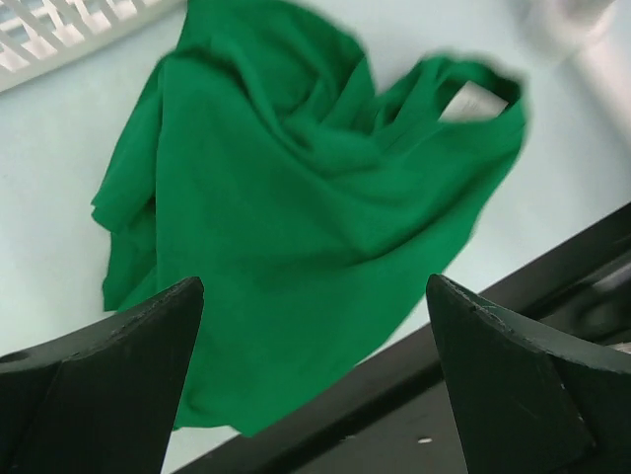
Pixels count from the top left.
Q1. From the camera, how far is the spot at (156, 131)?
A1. 238 millimeters.

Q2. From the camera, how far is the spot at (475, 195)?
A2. 232 millimeters.

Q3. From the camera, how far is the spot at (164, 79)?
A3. 247 millimeters.

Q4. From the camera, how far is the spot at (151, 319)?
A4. 104 millimeters.

